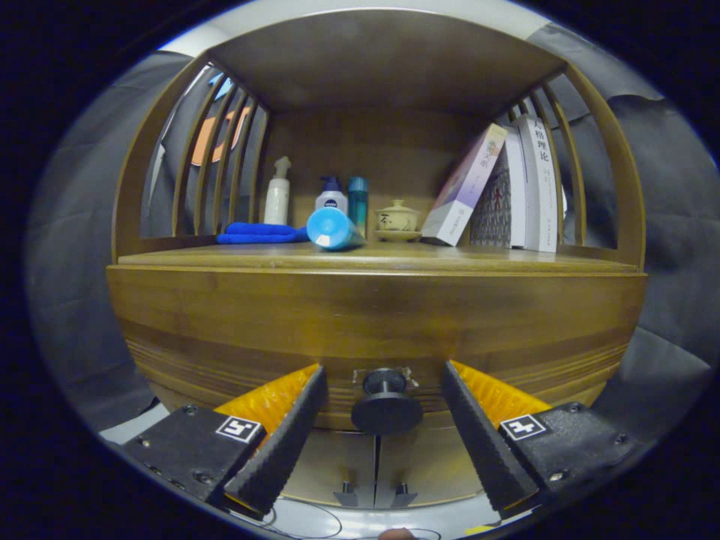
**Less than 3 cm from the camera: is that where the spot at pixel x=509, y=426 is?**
No

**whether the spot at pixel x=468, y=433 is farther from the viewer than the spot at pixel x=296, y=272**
No

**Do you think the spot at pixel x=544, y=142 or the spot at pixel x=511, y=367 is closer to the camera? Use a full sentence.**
Between the spot at pixel x=511, y=367 and the spot at pixel x=544, y=142, the nearer to the camera turns out to be the spot at pixel x=511, y=367.

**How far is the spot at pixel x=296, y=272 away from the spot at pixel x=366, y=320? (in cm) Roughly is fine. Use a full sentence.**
Between the spot at pixel x=296, y=272 and the spot at pixel x=366, y=320, the distance is 5 cm.

